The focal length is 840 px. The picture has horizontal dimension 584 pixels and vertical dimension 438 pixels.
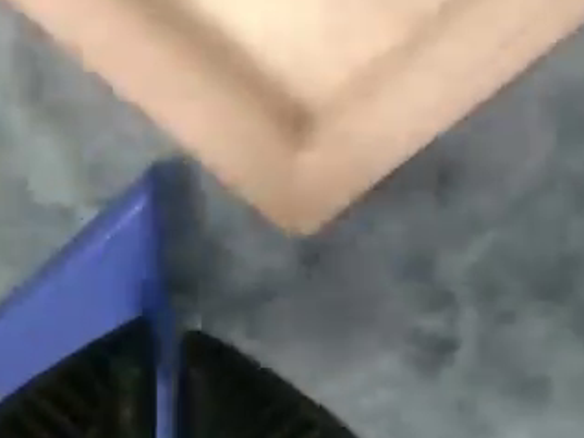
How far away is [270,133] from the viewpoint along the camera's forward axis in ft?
0.349

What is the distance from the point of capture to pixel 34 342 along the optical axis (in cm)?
12.7

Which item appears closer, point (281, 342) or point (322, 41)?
point (322, 41)

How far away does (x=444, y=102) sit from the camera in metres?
0.109

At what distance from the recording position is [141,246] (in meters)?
0.117

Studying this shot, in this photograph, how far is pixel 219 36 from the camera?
105 mm

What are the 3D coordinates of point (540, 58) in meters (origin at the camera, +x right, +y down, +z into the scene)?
(0.032, -0.021, 0.112)

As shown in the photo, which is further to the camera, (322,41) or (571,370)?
(571,370)

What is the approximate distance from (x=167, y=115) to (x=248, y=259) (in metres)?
0.031

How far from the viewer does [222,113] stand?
0.346 ft

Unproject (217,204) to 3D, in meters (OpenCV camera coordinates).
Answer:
(-0.011, -0.002, 0.123)

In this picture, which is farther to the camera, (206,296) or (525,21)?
(206,296)

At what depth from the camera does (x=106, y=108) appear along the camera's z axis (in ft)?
0.376

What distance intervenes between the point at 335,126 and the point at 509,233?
35 mm

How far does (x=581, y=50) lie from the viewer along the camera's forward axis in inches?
4.42

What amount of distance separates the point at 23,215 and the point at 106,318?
0.066ft

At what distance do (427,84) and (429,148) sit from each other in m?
0.013

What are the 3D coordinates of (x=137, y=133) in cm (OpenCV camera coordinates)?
(-2.2, -1.2, 11.7)

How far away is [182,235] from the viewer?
0.126 meters

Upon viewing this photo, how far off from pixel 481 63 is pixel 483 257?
0.112 ft
